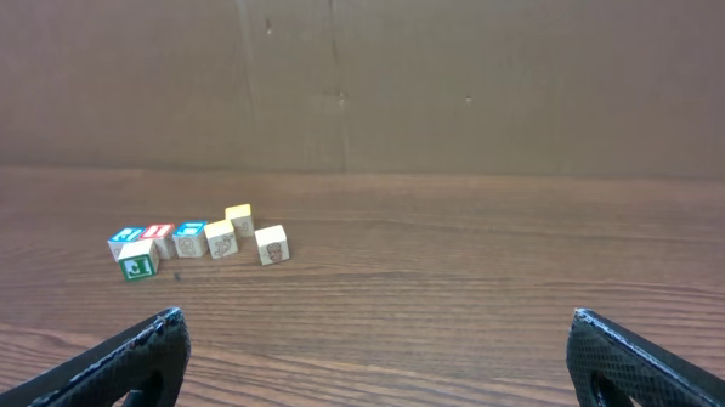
Side offset from my fingertips to the green-lettered cube located at (140, 260)? left 0.252 metres
How far forward must the end effector still travel before its fingertips draw level with the green-lettered cube located at (140, 260)? 0.272 metres
